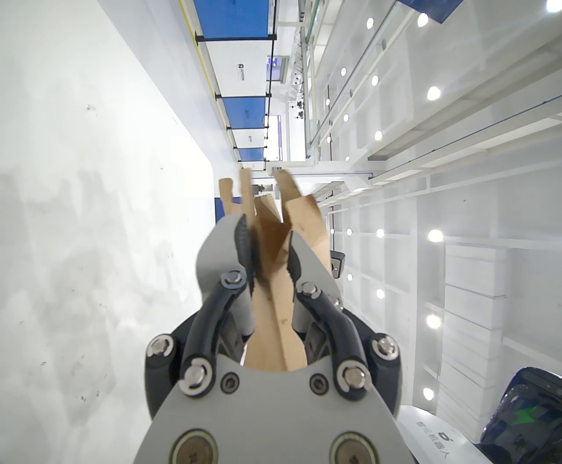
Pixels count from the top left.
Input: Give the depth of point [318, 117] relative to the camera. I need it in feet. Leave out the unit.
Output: 20.6
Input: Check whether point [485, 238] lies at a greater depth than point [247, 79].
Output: no
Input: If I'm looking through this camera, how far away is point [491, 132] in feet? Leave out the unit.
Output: 7.6
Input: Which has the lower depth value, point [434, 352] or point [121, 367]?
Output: point [121, 367]
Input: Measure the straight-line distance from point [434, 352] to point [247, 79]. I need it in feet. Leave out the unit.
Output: 19.5
